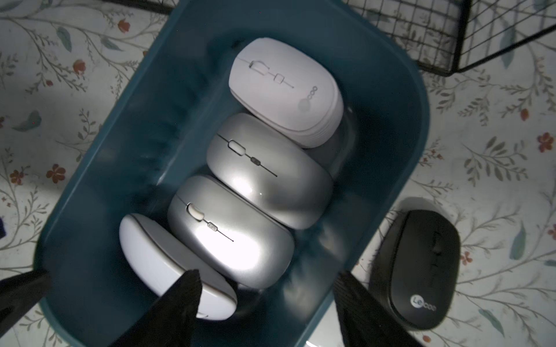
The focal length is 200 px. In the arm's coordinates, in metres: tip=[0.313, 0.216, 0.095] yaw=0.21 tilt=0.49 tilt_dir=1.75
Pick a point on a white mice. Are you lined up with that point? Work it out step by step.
White mice: at (159, 258)
Where the gripper would land: (271, 240)
Gap right in the image: about -0.081 m
Gap up in the image: about -0.008 m
Image right, in the arm's axes = (cos(yaw), sin(yaw)) = (cos(0.21), sin(0.21)) = (0.978, 0.208)
Image up, in the arm's axes = (-sin(yaw), cos(yaw)) = (-0.208, 0.978)
Move = gap right * image right + gap up * image up = -0.081 * (0.978, 0.208) + (-0.008) * (-0.208, 0.978) = (-0.078, -0.025) m
New position = tip + move = (0.313, 0.216) + (-0.078, -0.025) = (0.235, 0.191) m
Length of the move = sqrt((-0.078)^2 + (-0.025)^2) = 0.082 m
Lined up (within 0.02 m)? 0.082 >= 0.02, so no
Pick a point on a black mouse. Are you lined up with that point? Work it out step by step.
Black mouse: at (415, 263)
Where the gripper would land: (271, 240)
Gap right in the image: about 0.120 m
Gap up in the image: about -0.018 m
Image right, in the arm's axes = (cos(yaw), sin(yaw)) = (cos(0.21), sin(0.21)) = (0.978, 0.208)
Image up, in the arm's axes = (-sin(yaw), cos(yaw)) = (-0.208, 0.978)
Move = gap right * image right + gap up * image up = 0.120 * (0.978, 0.208) + (-0.018) * (-0.208, 0.978) = (0.121, 0.007) m
New position = tip + move = (0.313, 0.216) + (0.121, 0.007) = (0.434, 0.223) m
Length of the move = sqrt(0.121^2 + 0.007^2) = 0.121 m
Lined up (within 0.02 m)? 0.121 >= 0.02, so no
